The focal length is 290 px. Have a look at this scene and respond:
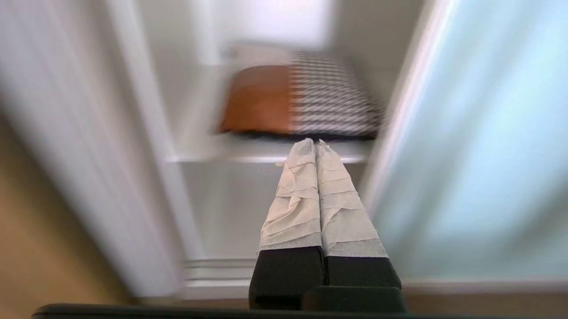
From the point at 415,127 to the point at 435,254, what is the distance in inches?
20.93

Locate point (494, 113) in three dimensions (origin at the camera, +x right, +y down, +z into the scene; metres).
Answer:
(0.380, -0.092, 0.520)

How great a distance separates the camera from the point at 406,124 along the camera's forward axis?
0.528 meters

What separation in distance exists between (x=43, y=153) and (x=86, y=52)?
7.90 inches

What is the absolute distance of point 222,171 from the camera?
1.329m

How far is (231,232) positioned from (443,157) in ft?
2.539

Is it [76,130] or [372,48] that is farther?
[372,48]

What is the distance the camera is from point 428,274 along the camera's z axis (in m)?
0.983

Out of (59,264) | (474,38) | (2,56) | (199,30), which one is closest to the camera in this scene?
(2,56)

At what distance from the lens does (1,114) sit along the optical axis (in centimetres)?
40.4

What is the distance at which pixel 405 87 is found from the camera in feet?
1.526

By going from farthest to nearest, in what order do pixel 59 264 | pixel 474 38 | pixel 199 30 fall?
1. pixel 199 30
2. pixel 59 264
3. pixel 474 38

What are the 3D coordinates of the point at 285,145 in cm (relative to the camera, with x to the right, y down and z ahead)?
(0.1, -4.5, 71.1)

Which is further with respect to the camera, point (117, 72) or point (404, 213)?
point (404, 213)

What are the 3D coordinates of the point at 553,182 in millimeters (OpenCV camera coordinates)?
(626, 45, 668)

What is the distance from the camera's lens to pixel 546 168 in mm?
633

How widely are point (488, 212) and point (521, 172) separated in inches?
5.85

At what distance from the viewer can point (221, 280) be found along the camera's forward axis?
3.136 ft

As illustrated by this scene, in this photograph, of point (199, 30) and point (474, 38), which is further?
point (199, 30)

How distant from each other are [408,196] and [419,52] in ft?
1.194

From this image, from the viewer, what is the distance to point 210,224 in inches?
43.68

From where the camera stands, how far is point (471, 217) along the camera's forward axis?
75.0cm

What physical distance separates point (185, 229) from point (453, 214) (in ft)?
2.442
